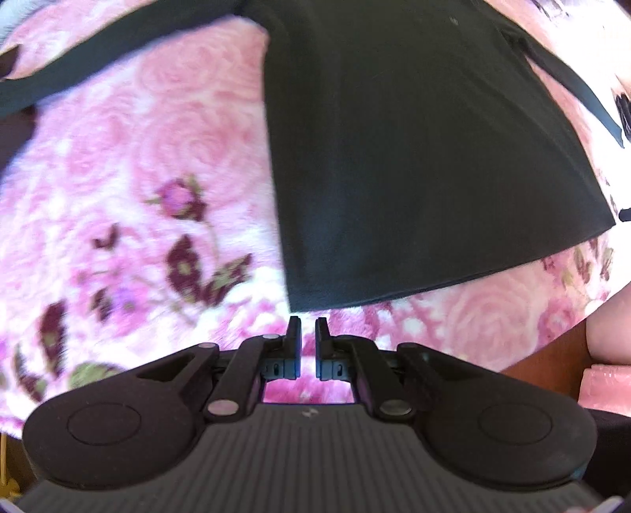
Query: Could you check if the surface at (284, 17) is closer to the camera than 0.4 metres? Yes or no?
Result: Yes.
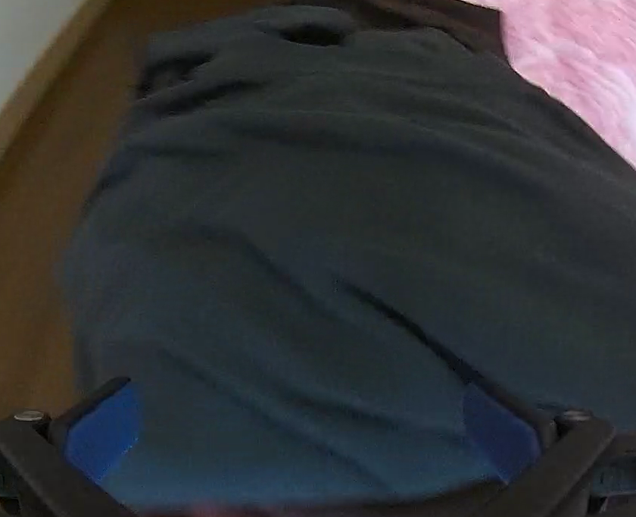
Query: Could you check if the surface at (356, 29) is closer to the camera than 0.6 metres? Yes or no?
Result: Yes.
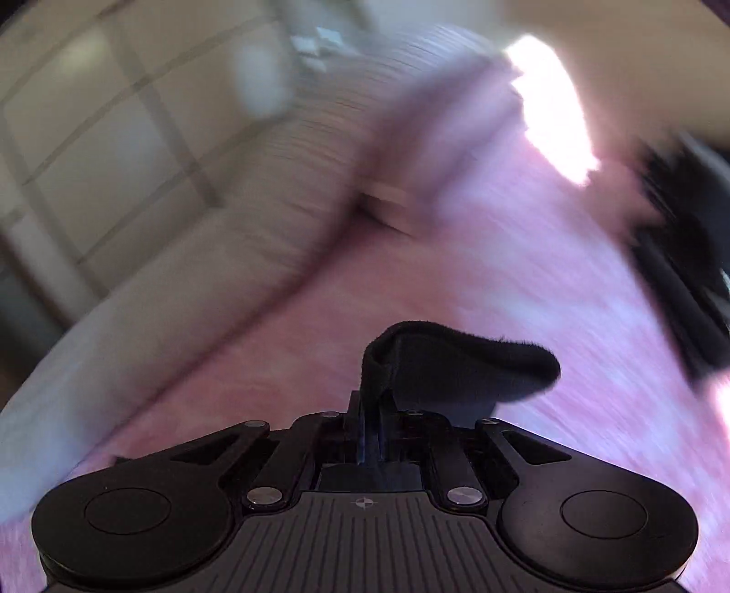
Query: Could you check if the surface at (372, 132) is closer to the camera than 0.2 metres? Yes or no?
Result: No.
